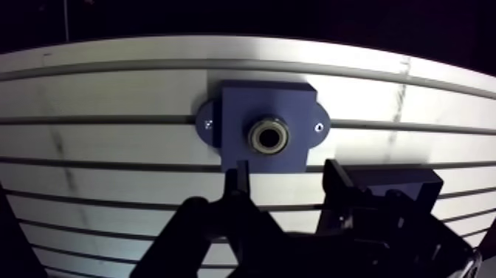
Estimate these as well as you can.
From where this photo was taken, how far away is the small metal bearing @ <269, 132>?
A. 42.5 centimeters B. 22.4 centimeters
B
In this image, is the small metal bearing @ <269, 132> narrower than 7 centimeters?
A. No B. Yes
B
